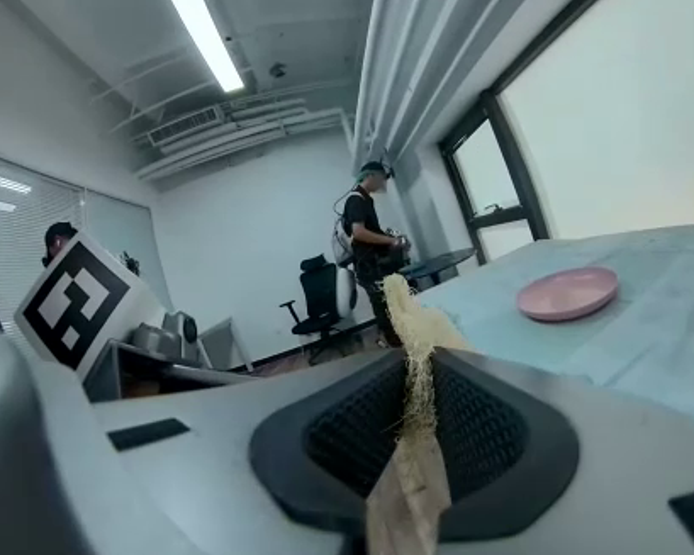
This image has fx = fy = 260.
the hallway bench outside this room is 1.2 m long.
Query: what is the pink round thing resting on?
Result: it's resting on a table with a pale blue covering.
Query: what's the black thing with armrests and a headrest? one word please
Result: chair
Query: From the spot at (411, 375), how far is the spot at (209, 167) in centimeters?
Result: 392 centimetres
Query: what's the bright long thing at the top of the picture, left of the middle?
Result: it's a ceiling light.
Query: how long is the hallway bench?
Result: the hallway bench is 1.2 m long.
